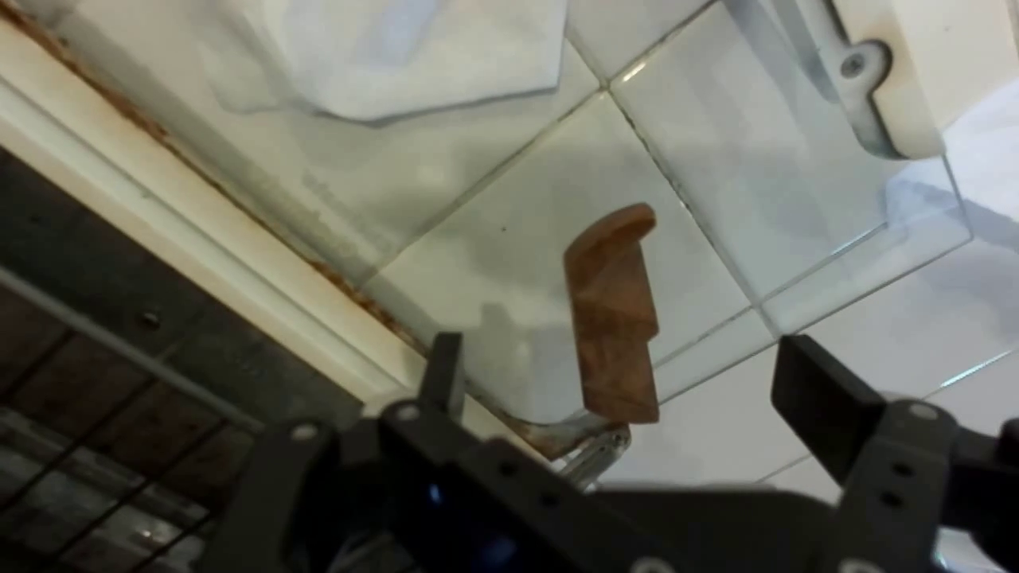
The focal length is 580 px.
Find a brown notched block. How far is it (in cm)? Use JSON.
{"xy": [603, 259], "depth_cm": 15.8}
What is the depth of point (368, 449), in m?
0.112
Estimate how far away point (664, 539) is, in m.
0.079
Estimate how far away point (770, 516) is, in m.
0.090
